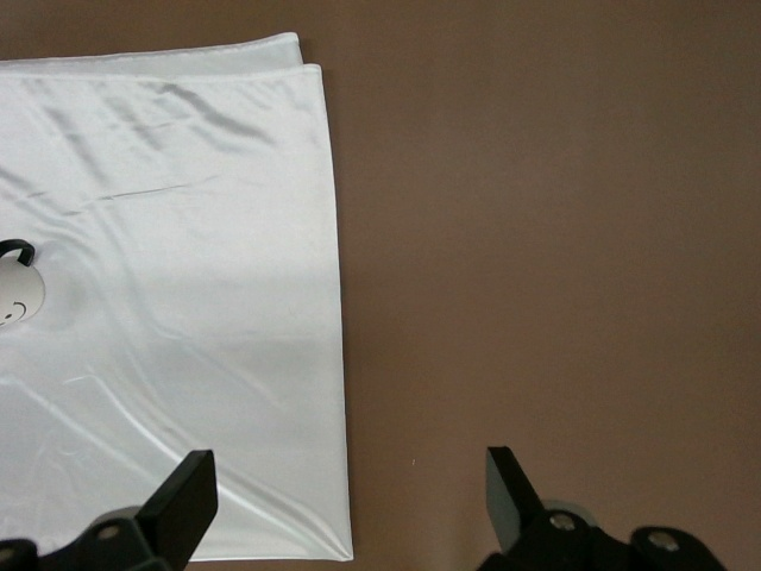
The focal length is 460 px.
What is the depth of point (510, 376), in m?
0.624
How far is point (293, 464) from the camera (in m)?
0.644
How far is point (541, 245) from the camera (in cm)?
59.7
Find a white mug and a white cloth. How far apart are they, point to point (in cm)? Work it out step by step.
White mug: pixel (21, 286), depth ≈ 57.1 cm
White cloth: pixel (168, 177), depth ≈ 58.9 cm
Gap across the image ≈ 22.5 cm
Depth gap = 58.9 - 57.1 = 1.8 cm
Total distance = √(gap across the image² + depth gap²) = √(22.5² + 1.8²) = 22.6 cm
